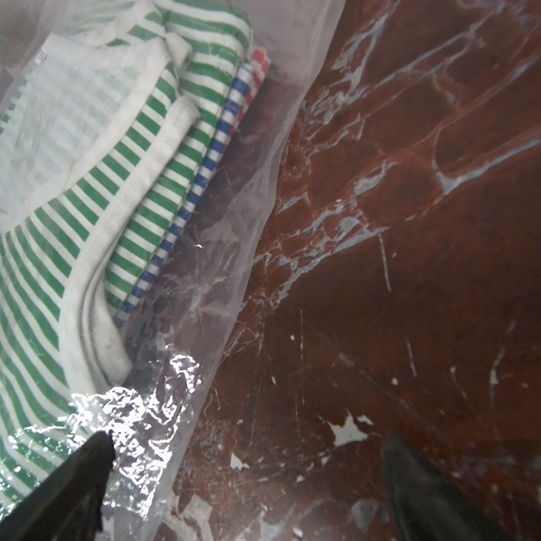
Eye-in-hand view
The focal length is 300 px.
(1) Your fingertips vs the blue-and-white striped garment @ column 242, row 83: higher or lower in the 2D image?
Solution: lower
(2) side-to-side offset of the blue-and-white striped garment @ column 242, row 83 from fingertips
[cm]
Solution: 0.2 cm to the left
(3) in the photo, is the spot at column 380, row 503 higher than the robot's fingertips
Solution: no
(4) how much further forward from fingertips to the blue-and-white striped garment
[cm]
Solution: 11.6 cm
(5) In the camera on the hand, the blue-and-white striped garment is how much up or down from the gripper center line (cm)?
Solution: 9.9 cm up
